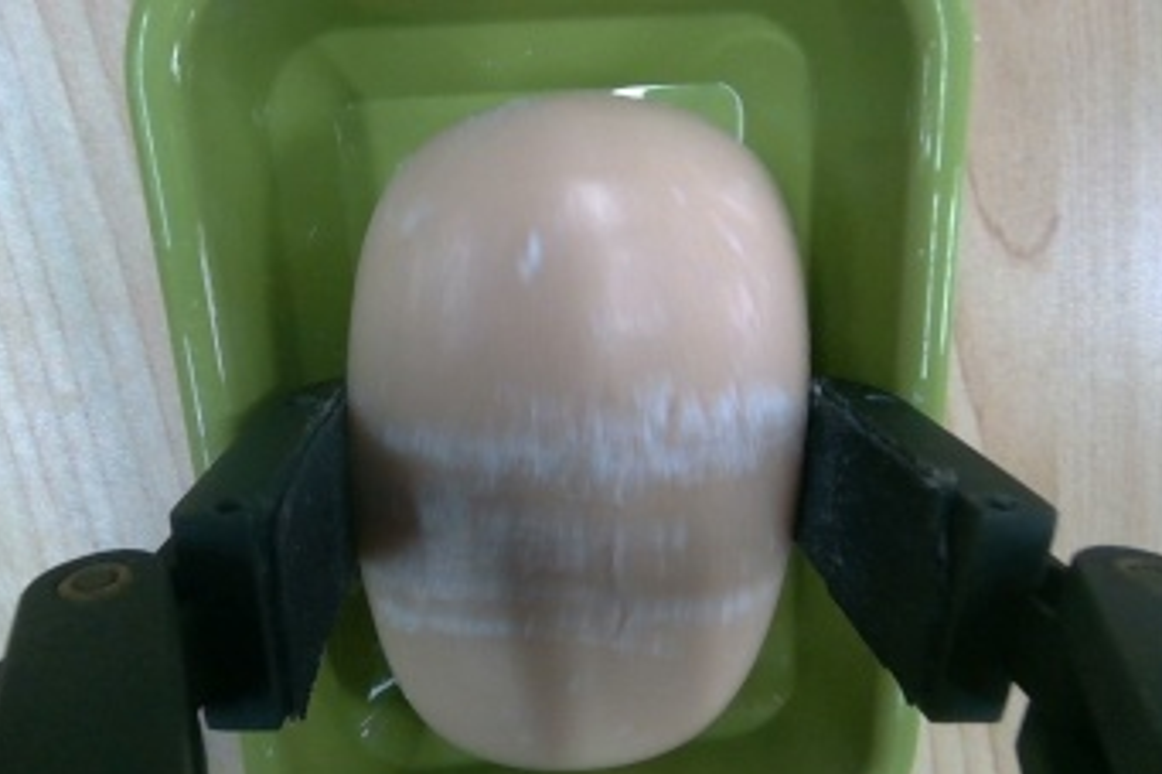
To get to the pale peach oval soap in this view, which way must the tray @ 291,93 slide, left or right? Right
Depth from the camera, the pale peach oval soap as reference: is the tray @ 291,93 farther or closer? Farther
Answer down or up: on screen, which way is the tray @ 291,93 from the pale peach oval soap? Up
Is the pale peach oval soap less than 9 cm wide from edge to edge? Yes
